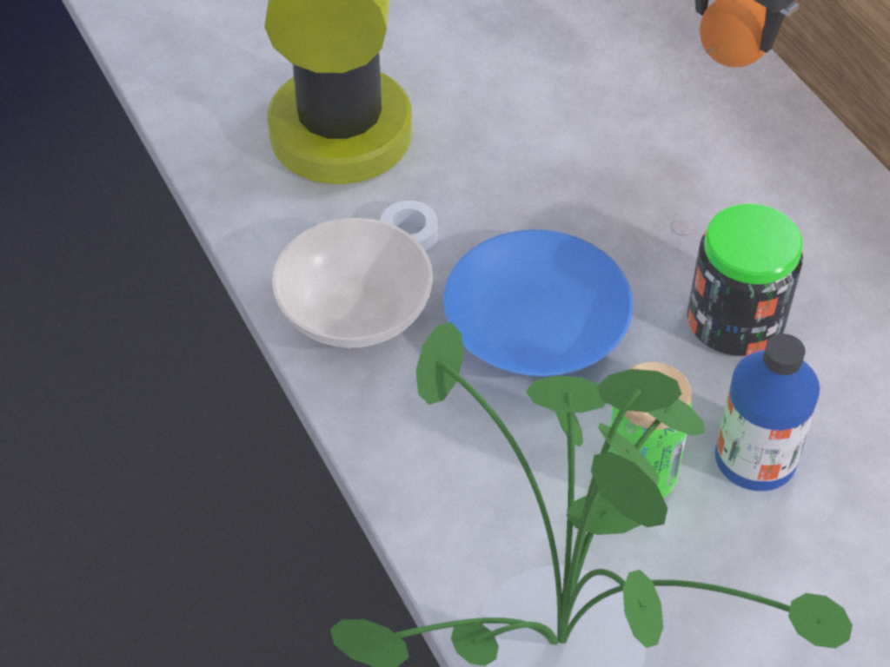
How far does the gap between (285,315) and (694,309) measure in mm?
353

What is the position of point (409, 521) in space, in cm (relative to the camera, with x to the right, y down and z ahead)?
(-2.8, 15.2, 128.0)

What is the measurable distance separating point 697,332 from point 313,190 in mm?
390

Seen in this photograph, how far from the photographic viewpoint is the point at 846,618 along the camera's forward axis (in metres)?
0.940

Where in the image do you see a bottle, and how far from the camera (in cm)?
(767, 415), 121.9 cm

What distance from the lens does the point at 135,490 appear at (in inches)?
82.91

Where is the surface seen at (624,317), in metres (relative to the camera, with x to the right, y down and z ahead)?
(0.156, -0.014, 1.378)

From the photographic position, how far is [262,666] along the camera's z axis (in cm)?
194.7

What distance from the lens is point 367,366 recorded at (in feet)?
4.518

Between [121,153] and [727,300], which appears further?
[121,153]

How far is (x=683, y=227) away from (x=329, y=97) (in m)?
0.348

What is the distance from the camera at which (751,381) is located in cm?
122.3

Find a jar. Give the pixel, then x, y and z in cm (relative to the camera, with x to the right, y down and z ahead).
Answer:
(745,279), at (24.6, -4.5, 130.3)

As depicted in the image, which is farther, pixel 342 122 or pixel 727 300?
pixel 342 122

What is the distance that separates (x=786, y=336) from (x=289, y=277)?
447mm

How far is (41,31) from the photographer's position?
267.1cm

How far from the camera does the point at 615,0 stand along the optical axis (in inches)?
66.06

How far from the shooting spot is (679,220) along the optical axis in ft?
4.858

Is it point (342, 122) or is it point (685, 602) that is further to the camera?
point (342, 122)
